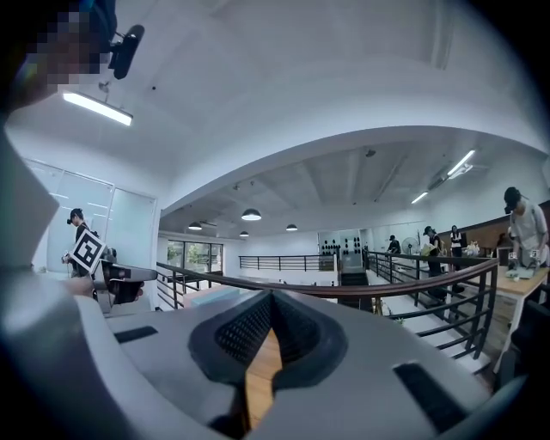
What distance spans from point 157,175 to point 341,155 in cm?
438.4

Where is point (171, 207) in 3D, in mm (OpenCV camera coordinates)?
(-2083, -370, 2205)

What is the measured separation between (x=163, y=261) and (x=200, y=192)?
4884 millimetres

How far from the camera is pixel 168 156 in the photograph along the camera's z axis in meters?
2.361

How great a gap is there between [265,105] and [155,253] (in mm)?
3204

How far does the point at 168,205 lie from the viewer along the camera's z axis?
84.18 inches

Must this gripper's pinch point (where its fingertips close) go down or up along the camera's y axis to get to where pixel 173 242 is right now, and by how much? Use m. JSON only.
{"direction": "down", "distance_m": 0.731}

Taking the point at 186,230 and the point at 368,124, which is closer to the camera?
the point at 368,124

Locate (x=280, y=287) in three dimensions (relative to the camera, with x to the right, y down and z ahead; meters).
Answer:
(0.045, 0.481, 0.958)

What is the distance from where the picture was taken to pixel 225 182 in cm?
156.1

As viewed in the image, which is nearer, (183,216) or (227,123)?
(227,123)

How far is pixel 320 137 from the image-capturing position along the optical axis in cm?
92.2

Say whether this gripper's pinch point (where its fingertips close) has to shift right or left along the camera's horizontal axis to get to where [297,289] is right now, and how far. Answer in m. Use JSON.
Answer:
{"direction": "right", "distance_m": 0.177}

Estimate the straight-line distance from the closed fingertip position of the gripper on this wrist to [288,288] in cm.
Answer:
93.0

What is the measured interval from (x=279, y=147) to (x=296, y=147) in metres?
0.169

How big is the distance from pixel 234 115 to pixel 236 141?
0.775 meters

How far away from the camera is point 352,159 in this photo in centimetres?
296.0

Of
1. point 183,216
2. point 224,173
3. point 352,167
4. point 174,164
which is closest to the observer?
point 224,173

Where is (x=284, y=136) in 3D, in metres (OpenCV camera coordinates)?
(0.097, -0.862, 1.102)

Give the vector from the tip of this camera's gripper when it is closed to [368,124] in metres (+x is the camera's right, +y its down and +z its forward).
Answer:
(0.760, -0.873, 0.645)

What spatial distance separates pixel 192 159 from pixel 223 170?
124.1 cm

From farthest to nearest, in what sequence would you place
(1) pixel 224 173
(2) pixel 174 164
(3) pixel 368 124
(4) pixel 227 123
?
(2) pixel 174 164, (4) pixel 227 123, (1) pixel 224 173, (3) pixel 368 124

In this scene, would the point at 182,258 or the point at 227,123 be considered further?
the point at 182,258

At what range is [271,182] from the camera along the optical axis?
13.816 ft

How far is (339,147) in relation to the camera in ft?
3.251

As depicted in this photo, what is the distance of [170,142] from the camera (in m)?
2.106

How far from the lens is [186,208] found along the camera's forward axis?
503.4 cm
